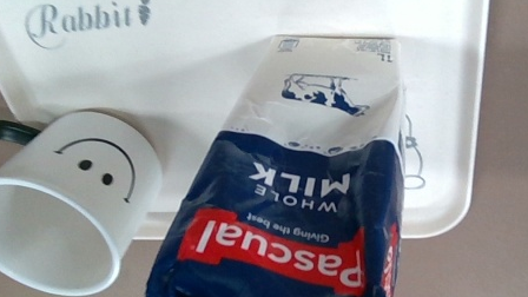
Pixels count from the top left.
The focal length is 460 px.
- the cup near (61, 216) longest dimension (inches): 5
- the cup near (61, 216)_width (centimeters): 8
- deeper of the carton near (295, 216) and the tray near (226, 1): tray
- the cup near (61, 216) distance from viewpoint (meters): 0.30
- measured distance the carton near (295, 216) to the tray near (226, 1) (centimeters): 17
